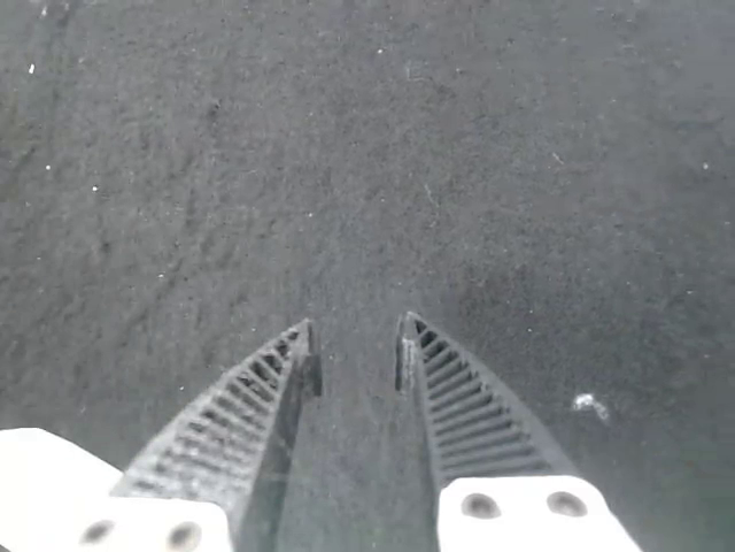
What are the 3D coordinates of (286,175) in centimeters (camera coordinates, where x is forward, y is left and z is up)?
(19.5, 2.8, 3.5)

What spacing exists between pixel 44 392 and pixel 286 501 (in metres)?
0.097

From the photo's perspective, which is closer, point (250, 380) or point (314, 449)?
point (250, 380)

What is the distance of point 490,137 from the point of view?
189 millimetres

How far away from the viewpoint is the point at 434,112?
0.193 metres

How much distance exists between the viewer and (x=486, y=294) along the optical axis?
177 millimetres

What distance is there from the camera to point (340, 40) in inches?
8.01

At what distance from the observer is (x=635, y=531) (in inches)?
6.21

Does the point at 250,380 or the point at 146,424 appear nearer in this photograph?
the point at 250,380

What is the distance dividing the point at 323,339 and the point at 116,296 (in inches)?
3.11

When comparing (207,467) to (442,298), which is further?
(442,298)

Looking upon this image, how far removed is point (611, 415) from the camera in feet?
0.542

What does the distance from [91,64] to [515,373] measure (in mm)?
203

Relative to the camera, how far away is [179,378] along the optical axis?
0.602ft

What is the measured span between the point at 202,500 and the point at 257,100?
0.160 m

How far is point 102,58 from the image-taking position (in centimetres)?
21.3

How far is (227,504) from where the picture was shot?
3.05 inches

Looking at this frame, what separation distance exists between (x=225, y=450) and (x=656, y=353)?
14.1 centimetres

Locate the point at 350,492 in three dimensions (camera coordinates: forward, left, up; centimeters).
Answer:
(17.0, 0.3, -7.2)

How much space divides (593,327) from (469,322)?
0.040m

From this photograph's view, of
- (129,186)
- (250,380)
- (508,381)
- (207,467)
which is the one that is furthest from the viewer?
(129,186)

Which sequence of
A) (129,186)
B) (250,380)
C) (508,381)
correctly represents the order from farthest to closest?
(129,186) > (508,381) > (250,380)

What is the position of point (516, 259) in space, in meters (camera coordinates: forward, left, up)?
(0.179, -0.053, 0.003)
